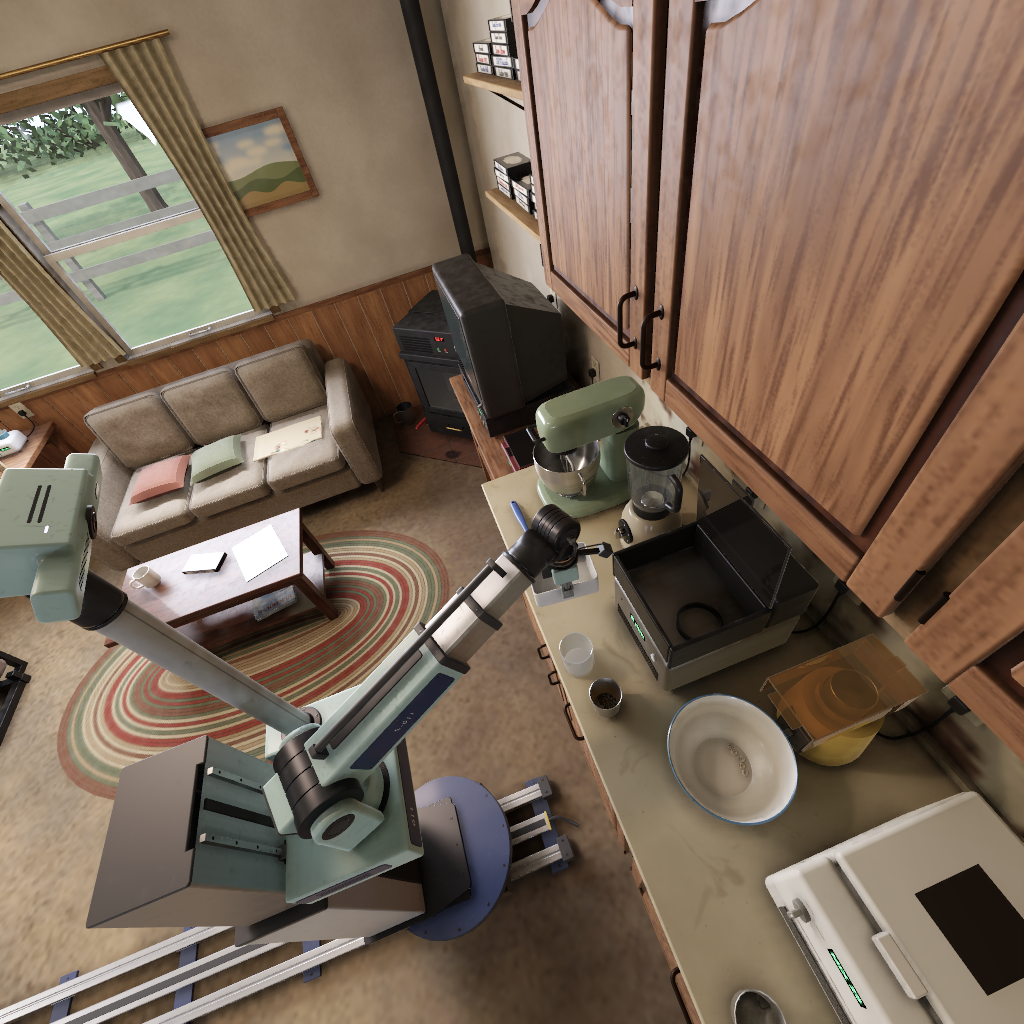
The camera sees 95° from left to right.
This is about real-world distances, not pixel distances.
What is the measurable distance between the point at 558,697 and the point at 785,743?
1218 mm

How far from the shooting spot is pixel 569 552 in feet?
2.956

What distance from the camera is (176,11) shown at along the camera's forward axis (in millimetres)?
2008

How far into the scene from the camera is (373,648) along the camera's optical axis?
7.665ft

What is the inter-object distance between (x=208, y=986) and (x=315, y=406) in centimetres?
274.3

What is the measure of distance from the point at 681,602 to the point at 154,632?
3.223ft

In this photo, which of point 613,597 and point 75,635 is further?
point 75,635

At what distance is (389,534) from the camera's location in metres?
2.821

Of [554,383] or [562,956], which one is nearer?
[562,956]

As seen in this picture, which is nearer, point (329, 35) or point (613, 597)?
point (613, 597)

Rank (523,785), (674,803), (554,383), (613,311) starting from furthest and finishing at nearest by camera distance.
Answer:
(554,383) → (523,785) → (674,803) → (613,311)

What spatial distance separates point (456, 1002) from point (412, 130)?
12.312ft

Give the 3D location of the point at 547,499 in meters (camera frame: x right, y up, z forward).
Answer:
(0.114, 0.040, 1.502)

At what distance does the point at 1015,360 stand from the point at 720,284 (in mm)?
322

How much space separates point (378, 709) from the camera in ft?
2.610

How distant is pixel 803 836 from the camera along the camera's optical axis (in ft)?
2.885

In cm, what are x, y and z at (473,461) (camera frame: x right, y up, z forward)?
(-25.4, 33.4, 310.0)

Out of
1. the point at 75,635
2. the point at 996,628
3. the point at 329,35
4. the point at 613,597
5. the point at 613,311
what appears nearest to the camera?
the point at 996,628

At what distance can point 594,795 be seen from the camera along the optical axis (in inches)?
69.44

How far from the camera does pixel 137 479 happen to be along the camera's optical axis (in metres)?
2.761

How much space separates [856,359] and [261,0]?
3013 millimetres

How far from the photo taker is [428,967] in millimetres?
1534

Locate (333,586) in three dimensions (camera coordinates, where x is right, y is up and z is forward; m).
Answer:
(-1.003, -0.419, 2.638)
